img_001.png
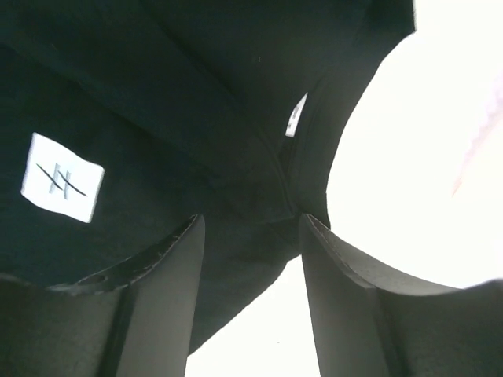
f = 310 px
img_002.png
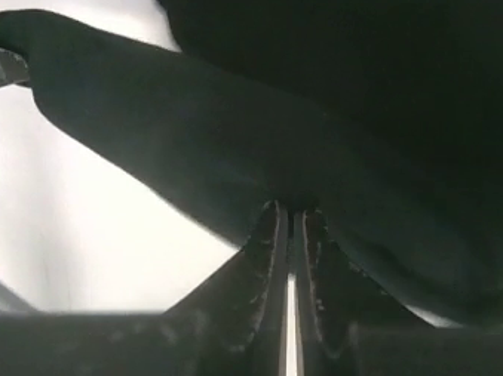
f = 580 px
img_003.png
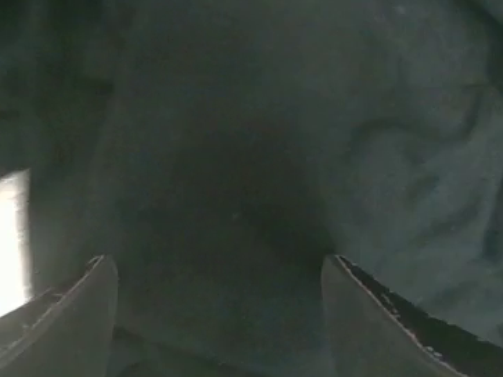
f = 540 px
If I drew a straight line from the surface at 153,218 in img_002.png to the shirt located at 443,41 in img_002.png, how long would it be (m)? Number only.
0.295

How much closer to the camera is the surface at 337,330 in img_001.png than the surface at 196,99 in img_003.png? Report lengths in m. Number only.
0.045

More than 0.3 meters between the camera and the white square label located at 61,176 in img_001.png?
no

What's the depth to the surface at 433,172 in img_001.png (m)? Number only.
0.238

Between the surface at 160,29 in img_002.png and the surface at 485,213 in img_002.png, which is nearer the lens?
surface at 485,213 in img_002.png

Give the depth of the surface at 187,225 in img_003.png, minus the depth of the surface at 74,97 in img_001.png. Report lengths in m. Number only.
-0.042

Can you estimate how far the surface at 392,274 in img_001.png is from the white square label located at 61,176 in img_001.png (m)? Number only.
0.210

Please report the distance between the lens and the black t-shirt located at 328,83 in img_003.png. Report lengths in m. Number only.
0.131

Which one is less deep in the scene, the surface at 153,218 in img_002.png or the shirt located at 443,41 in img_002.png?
shirt located at 443,41 in img_002.png

